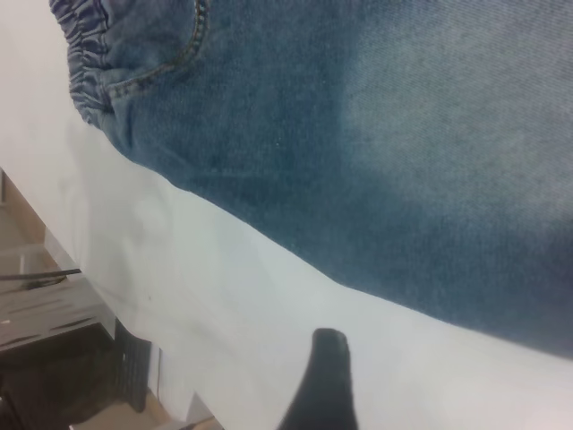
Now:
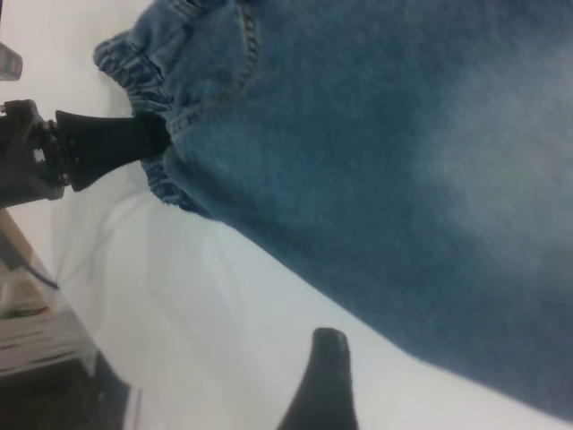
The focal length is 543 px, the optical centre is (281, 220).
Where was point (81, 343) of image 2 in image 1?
[98, 309]
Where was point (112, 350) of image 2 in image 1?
[123, 308]
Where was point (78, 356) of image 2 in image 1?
[97, 321]
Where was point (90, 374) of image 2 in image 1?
[113, 338]
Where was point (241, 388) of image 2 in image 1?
[243, 333]
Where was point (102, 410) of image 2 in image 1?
[126, 371]
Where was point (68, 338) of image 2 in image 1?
[88, 304]
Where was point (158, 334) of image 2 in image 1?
[164, 289]
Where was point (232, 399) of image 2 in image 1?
[236, 344]
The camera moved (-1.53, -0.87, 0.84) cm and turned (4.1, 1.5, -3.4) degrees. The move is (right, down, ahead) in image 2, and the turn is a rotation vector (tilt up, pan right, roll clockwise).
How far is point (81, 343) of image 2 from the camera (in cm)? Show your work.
Match in image 1: (98, 309)
Lens distortion: small
With the camera's turn undone = (98, 309) rotated by (-4.1, -1.5, 3.4) degrees = (73, 339)
Disparity in x = 73 - 81 = -8 px, too small to triangulate
Depth by eye ≈ 123.2 cm
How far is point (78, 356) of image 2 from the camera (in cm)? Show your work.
Match in image 1: (97, 321)
Lens distortion: small
With the camera's turn undone = (97, 321) rotated by (-4.1, -1.5, 3.4) degrees = (71, 351)
Disparity in x = 71 - 78 = -7 px, too small to triangulate
Depth by eye ≈ 121.9 cm
